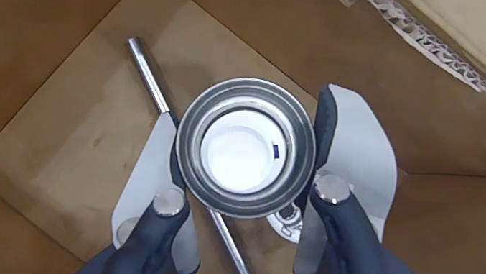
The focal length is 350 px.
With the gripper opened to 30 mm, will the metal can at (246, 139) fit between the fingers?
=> no
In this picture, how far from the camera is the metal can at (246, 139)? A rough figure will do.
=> 111 mm
